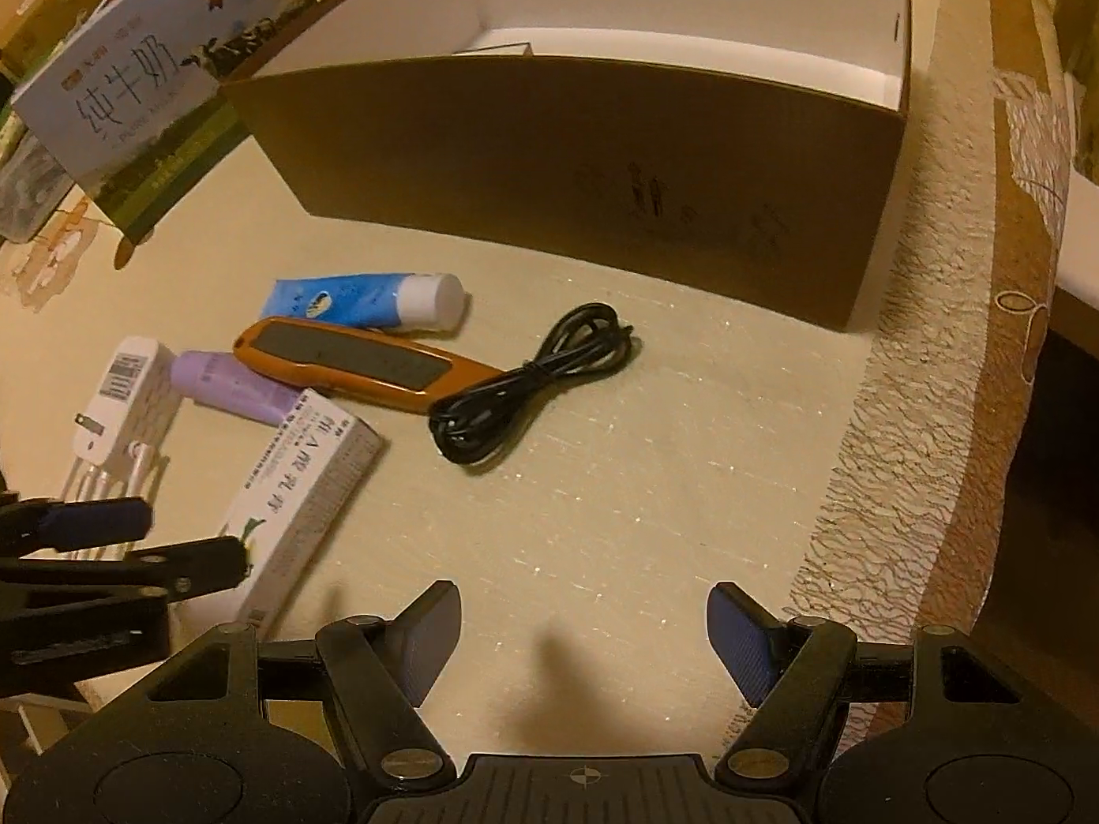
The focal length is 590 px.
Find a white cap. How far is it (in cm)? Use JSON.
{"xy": [433, 302], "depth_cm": 25.8}
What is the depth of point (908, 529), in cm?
20.0
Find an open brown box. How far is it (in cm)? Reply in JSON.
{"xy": [586, 166], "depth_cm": 21.7}
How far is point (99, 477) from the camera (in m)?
0.275
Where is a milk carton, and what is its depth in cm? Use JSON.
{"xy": [151, 88], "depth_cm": 32.1}
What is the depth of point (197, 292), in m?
0.343
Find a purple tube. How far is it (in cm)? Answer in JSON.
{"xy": [230, 388], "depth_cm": 27.2}
